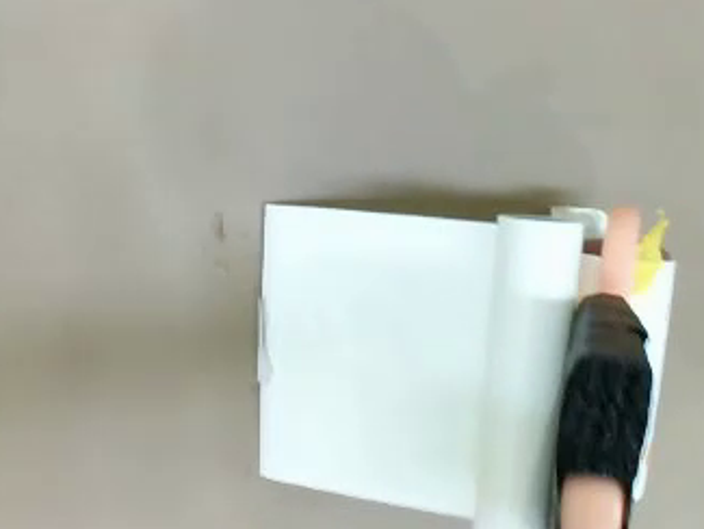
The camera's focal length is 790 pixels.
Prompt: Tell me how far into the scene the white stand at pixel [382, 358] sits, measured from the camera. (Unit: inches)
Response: 10.4 inches

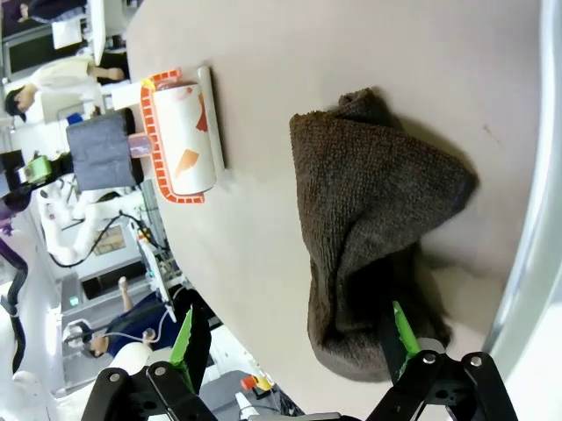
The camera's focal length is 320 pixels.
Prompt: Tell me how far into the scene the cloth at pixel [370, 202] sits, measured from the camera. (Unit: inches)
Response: 5.0 inches

